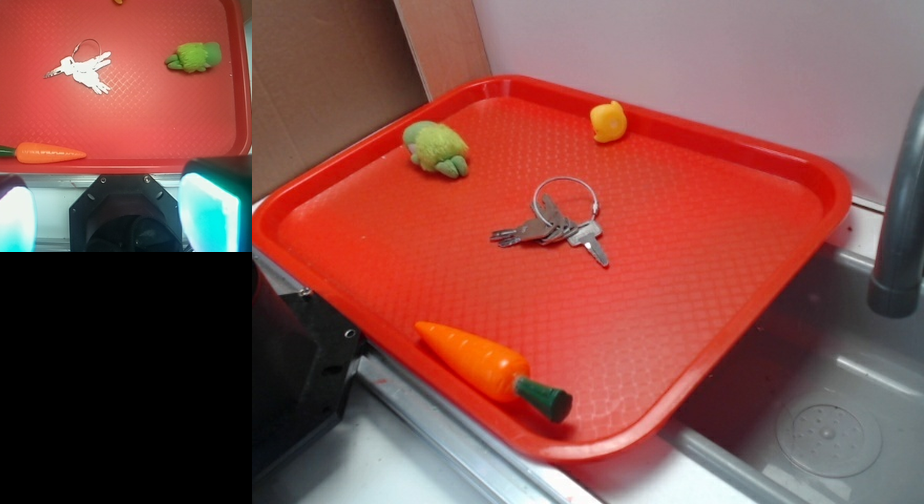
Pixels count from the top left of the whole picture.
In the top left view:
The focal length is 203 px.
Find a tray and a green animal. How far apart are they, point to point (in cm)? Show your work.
Tray: pixel (167, 138), depth ≈ 29.7 cm
Green animal: pixel (194, 56), depth ≈ 27.6 cm
Offset across the image ≈ 12.0 cm
Depth offset = 29.7 - 27.6 = 2.1 cm
Distance = √(offset across the image² + depth offset²) = √(12.0² + 2.1²) = 12.2 cm
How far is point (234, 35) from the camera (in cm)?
30.4
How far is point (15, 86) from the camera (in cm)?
30.1
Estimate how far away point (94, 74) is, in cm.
30.3
